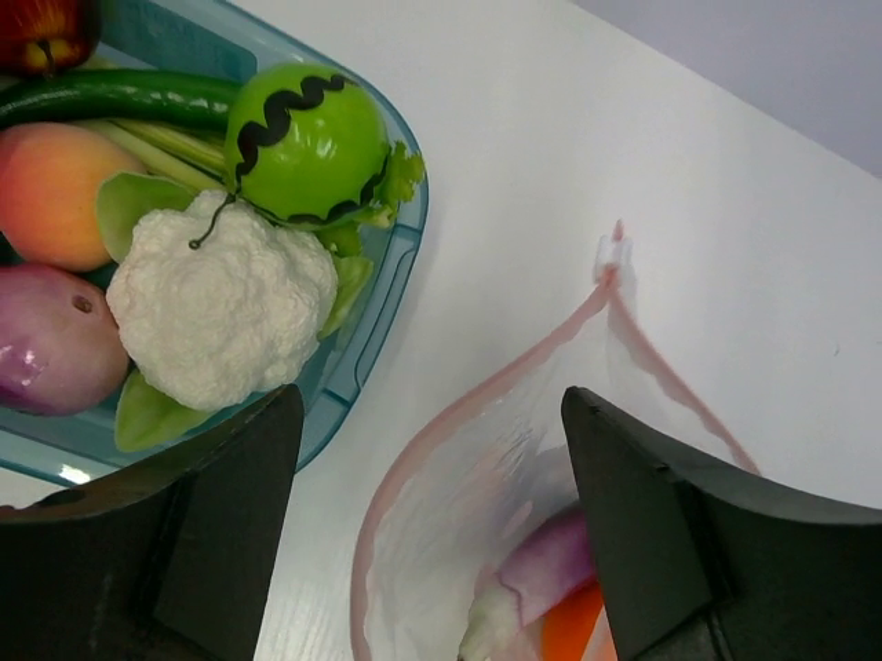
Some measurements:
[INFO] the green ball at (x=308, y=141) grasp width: 7.5 centimeters
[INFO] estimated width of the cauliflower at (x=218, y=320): 10.4 centimeters
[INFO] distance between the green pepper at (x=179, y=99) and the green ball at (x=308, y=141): 10.3 centimeters
